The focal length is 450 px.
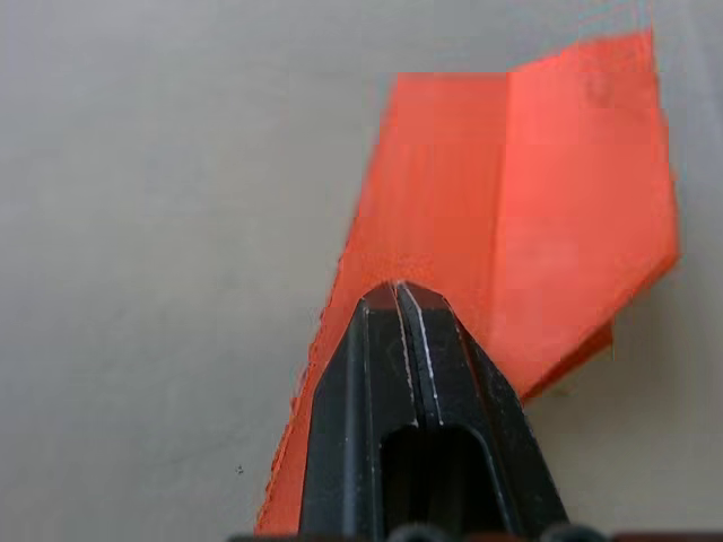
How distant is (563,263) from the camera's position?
0.322 feet

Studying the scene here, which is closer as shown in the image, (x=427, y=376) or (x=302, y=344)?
(x=427, y=376)

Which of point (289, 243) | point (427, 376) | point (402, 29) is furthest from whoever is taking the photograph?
point (402, 29)

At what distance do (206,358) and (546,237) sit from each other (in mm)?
82

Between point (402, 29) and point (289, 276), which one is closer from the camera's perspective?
point (289, 276)

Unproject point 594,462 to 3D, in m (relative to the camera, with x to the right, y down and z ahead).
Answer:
(0.050, 0.042, 0.095)

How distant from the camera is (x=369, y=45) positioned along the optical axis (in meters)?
0.163

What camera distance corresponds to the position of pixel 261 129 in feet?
0.458

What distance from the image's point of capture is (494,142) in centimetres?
12.7

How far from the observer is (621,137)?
0.345 feet

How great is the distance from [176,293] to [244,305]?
1.7cm

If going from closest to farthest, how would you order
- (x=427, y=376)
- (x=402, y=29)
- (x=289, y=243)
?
(x=427, y=376) < (x=289, y=243) < (x=402, y=29)

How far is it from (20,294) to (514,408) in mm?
105

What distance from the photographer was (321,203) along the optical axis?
125 millimetres

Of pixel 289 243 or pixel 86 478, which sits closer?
pixel 86 478

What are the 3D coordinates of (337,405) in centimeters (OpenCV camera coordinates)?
(-0.4, 1.9, 6.2)

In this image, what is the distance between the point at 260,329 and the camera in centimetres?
10.3

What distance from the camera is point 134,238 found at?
0.113 metres

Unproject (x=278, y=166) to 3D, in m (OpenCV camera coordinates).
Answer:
(-0.025, -0.030, 0.132)

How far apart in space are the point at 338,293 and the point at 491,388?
0.050 metres

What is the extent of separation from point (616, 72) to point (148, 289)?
0.131 meters

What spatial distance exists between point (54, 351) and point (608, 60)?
153mm

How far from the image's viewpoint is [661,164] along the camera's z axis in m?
0.098
